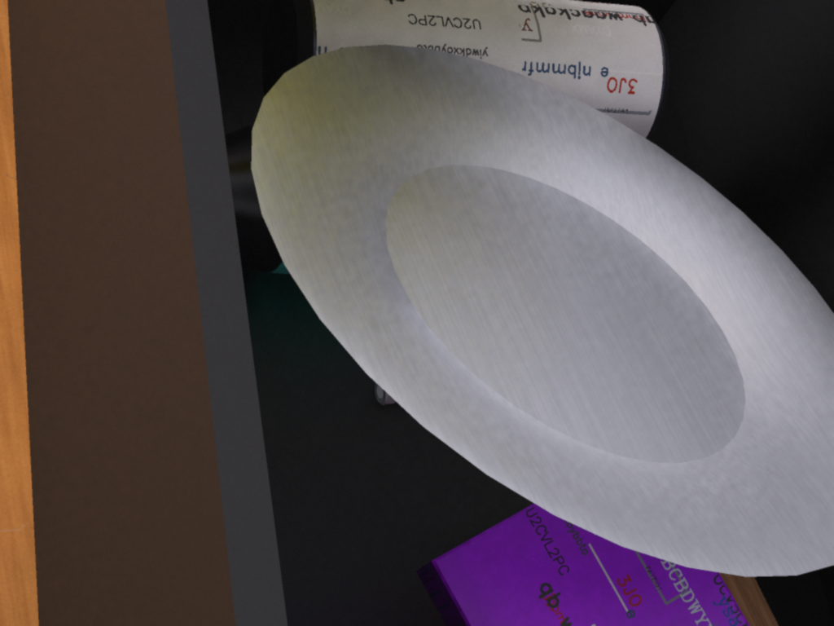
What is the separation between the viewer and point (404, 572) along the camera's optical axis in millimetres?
521

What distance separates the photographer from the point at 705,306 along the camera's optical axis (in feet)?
1.618

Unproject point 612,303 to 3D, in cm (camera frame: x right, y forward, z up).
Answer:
(5.8, 46.7, 0.3)

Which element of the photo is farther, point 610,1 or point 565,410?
point 610,1

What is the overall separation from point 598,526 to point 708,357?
118 millimetres

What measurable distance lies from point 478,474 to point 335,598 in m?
0.075

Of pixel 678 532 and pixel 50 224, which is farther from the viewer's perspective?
pixel 50 224

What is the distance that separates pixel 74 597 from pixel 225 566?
0.424 feet

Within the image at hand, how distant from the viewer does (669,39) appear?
27.76 inches

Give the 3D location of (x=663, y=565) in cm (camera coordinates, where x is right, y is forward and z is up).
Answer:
(7.1, 45.4, -7.2)

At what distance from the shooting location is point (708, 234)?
0.515 metres

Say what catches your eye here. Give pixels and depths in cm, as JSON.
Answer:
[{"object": "plate", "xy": [559, 303], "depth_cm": 45.2}]

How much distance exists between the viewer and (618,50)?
54.0cm

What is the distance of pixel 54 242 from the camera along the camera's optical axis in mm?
480

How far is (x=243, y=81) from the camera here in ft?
1.977

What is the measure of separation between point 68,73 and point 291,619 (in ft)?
0.596

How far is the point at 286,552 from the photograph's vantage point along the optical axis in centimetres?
50.7

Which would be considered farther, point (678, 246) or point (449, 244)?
point (678, 246)
